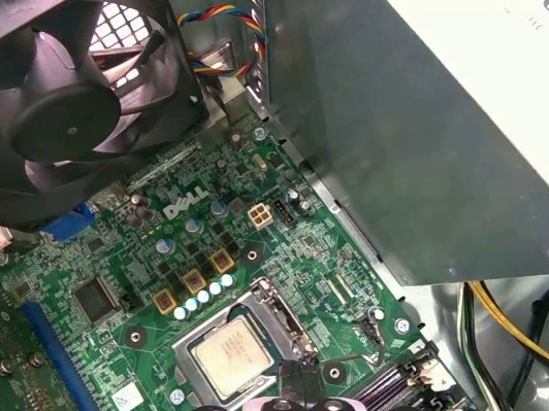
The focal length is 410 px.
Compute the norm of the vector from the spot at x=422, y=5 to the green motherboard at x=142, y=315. About 19 centimeters
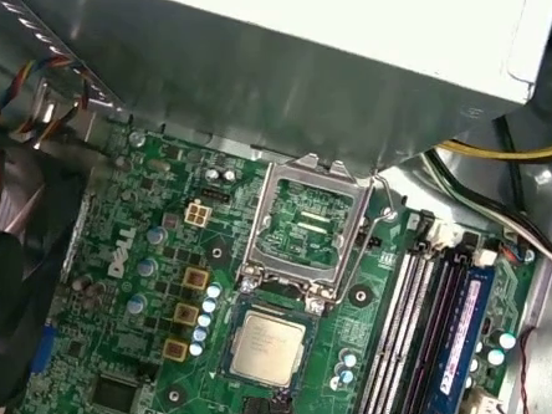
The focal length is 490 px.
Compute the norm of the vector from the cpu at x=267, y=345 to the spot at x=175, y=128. About 12 centimeters
